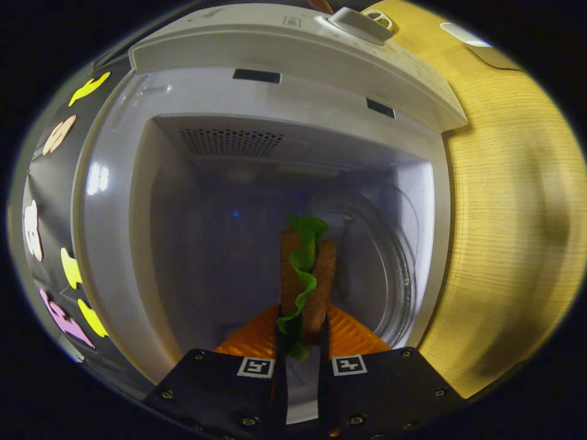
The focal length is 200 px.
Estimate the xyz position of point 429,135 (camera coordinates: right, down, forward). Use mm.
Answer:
(95, -68, 101)

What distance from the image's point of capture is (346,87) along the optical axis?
73 mm

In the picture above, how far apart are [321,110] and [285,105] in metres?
0.017

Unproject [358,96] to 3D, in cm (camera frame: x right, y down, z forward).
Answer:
(3.2, -7.3, 7.8)

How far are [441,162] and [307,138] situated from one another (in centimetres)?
10.5

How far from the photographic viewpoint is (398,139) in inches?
3.56

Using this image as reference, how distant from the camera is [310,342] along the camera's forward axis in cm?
9.0

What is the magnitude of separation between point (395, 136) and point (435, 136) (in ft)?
0.171

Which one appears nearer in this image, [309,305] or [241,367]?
[241,367]

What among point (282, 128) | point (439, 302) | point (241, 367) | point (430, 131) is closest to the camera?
point (241, 367)

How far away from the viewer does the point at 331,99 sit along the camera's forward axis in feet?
0.243

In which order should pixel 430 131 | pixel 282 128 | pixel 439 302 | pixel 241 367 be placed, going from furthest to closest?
1. pixel 439 302
2. pixel 430 131
3. pixel 282 128
4. pixel 241 367

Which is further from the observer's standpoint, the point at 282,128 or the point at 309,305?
the point at 309,305

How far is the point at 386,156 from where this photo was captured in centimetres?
10.5

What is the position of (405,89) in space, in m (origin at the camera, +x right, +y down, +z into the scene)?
(0.057, -0.078, 0.067)

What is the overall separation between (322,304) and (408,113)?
143 millimetres

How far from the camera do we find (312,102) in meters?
0.071

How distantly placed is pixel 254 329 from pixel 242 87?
5.12 inches

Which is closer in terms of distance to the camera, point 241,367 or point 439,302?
point 241,367

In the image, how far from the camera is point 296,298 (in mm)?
105

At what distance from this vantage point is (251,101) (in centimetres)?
6.0

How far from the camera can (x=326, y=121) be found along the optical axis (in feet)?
0.247

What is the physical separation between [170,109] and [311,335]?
0.461 ft
